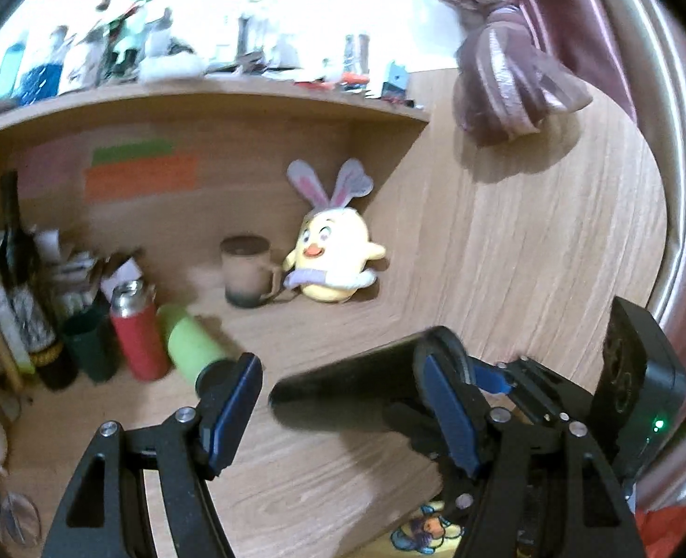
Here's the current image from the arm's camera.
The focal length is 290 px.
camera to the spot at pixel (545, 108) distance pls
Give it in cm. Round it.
19
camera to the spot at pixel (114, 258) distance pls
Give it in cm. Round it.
36
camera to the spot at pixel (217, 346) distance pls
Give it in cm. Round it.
32
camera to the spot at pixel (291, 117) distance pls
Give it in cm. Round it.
48
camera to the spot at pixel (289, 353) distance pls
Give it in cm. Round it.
41
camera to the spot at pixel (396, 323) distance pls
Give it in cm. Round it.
52
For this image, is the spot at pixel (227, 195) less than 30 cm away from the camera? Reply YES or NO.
NO
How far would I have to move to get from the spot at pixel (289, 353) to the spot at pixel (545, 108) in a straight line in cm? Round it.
45
